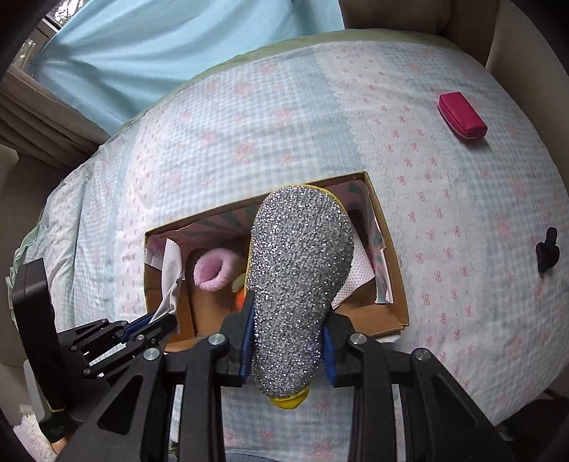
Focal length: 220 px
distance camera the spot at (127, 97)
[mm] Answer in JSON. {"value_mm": 667}
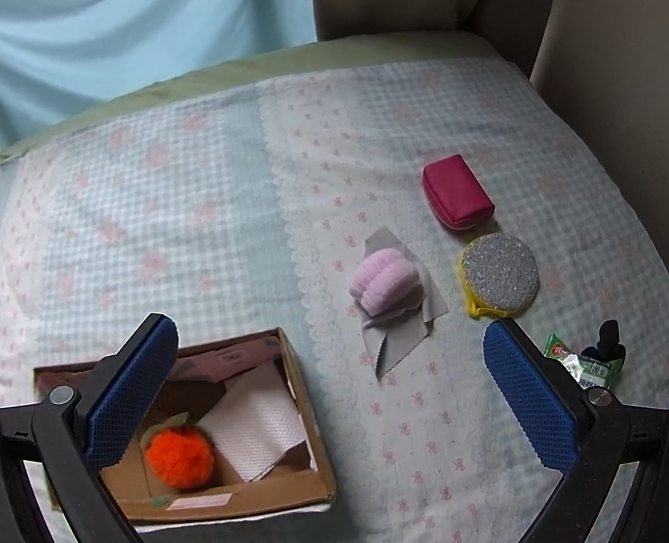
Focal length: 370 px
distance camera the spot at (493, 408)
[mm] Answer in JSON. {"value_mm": 375}
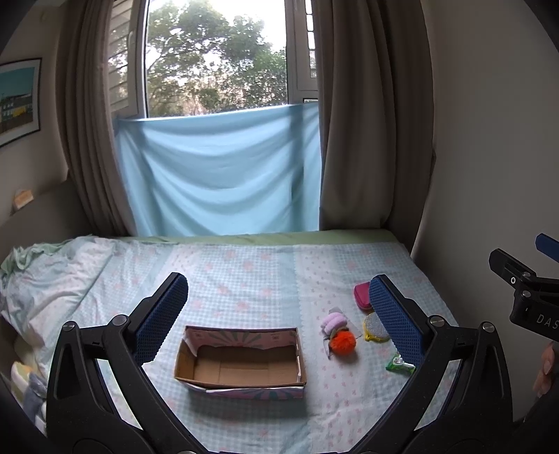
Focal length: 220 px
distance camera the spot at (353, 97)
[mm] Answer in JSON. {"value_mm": 782}
